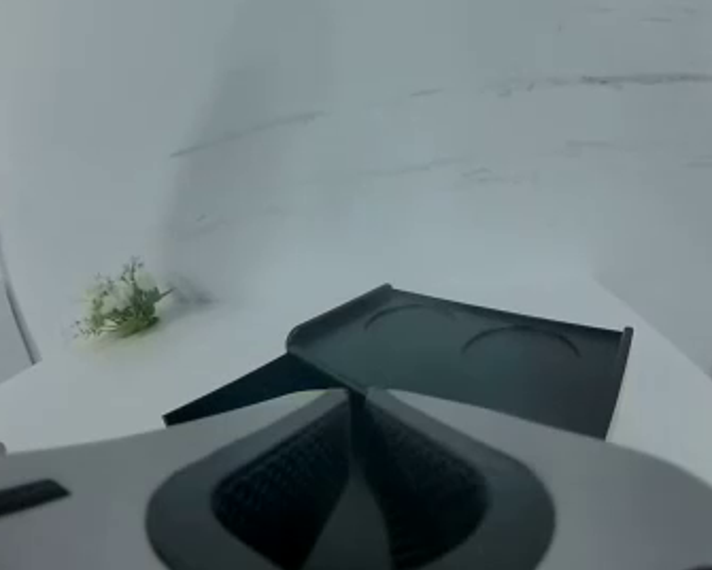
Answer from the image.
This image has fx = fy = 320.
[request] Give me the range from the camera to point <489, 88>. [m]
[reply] 0.383
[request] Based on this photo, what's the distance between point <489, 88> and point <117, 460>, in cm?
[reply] 51.4
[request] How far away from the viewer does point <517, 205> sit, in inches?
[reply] 17.1
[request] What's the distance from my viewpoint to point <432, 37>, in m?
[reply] 0.372
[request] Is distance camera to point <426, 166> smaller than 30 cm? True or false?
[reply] False
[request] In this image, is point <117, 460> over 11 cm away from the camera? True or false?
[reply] False
